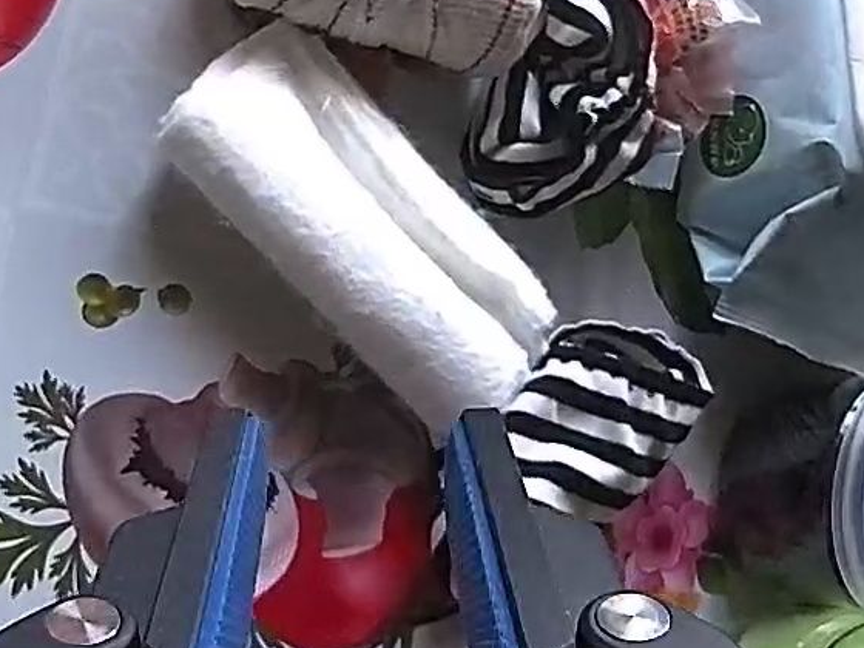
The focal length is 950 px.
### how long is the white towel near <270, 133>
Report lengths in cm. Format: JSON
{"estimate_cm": 10.1}

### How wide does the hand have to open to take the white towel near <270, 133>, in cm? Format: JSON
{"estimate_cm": 4.3}

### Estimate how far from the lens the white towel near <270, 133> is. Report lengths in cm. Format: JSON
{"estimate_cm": 20.8}

